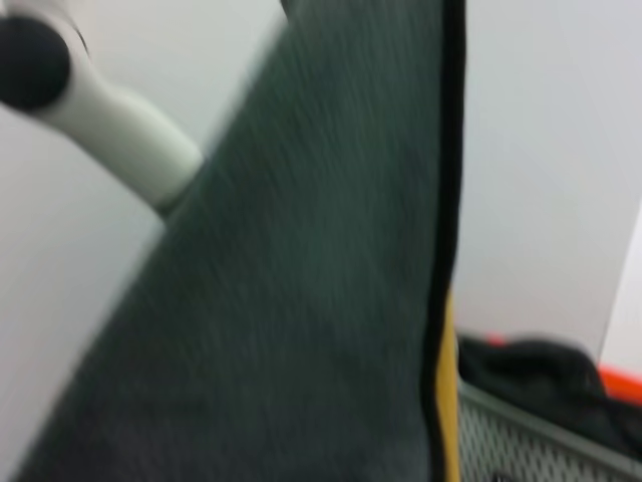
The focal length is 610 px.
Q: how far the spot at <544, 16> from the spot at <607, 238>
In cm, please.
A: That's roughly 27.2 centimeters.
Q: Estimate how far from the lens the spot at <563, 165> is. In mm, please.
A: That's 720 millimeters.
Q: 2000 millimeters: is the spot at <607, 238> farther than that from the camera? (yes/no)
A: no
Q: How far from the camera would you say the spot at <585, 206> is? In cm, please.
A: Depth: 73.2 centimeters.
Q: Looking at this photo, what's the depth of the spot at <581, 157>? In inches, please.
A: It's 28.5 inches away.
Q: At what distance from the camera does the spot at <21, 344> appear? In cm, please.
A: The camera is 63.3 centimeters from the spot at <21, 344>.
